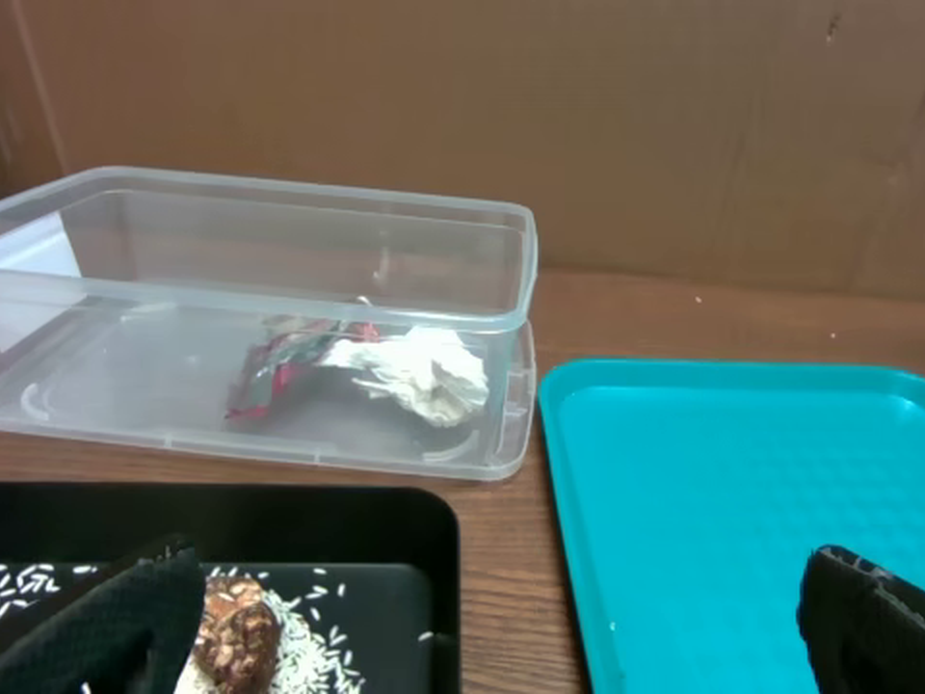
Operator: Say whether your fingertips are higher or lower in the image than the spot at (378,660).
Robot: higher
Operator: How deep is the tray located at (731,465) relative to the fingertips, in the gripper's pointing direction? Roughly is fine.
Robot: 23 centimetres
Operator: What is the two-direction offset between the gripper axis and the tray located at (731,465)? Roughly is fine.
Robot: right 13 centimetres and down 15 centimetres
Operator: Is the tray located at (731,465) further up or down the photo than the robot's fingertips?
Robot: up
